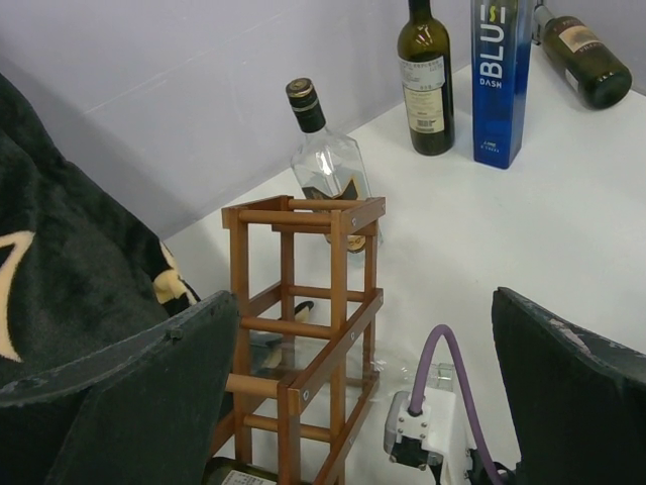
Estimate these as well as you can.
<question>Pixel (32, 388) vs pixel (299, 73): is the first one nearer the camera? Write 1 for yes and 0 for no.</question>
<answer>1</answer>
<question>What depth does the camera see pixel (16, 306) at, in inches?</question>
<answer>approximately 15.7 inches</answer>
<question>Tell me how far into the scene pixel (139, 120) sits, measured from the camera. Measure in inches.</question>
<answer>approximately 25.8 inches</answer>
